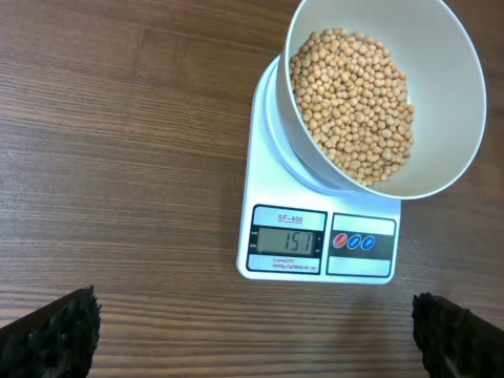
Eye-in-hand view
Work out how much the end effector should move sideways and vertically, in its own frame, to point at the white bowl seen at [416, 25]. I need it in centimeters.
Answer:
right by 12.3 centimeters / up by 7.1 centimeters
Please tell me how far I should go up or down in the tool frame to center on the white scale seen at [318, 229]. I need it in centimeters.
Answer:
down by 8.9 centimeters
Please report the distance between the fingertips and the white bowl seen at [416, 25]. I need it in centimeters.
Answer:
27.7 centimeters
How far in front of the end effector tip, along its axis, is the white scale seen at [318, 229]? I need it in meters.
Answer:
0.180 meters
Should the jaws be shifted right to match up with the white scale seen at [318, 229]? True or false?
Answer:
true
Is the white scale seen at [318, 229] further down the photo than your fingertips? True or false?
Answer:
false
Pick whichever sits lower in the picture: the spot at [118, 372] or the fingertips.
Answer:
the spot at [118, 372]
